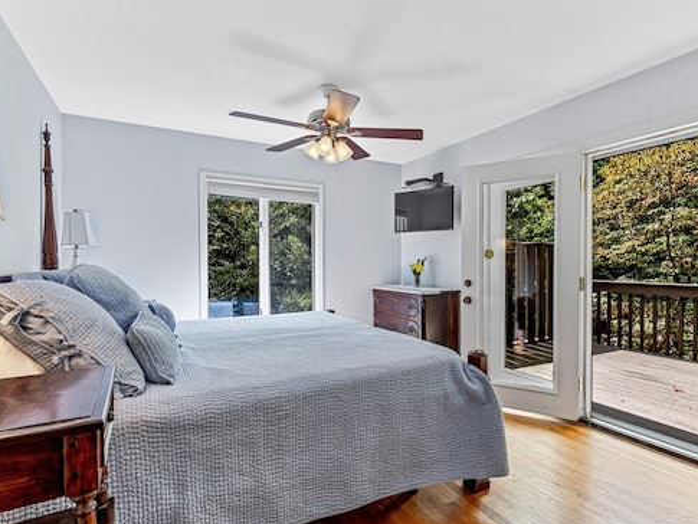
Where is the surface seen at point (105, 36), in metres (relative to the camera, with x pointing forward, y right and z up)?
(2.46, -1.32, 1.24)

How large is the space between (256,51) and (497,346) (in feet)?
9.19

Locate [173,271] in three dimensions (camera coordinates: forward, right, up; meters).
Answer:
(4.21, -1.65, -0.09)

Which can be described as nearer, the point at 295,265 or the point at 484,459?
the point at 484,459

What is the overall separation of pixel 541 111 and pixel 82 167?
3900mm

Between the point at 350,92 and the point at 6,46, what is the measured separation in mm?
1956

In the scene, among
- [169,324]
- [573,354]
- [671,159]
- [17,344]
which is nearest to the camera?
[17,344]

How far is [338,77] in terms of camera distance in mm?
2872

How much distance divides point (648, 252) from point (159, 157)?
542 centimetres

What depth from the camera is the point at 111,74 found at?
2951mm

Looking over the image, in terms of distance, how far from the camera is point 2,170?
222cm

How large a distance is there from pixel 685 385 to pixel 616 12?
333 centimetres

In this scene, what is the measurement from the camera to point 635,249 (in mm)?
4946

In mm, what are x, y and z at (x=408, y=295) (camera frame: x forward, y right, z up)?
(4386, 624, -350)

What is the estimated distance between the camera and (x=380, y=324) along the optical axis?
494 cm

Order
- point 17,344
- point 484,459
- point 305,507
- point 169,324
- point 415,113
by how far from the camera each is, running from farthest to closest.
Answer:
point 415,113
point 169,324
point 484,459
point 305,507
point 17,344

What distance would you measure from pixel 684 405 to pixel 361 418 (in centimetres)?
306

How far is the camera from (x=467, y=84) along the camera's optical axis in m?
2.96

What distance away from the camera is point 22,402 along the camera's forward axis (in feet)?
3.25

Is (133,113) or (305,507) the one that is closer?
(305,507)

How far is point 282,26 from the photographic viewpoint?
2.28 m

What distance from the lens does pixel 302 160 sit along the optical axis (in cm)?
474

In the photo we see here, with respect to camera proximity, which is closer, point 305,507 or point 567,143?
point 305,507
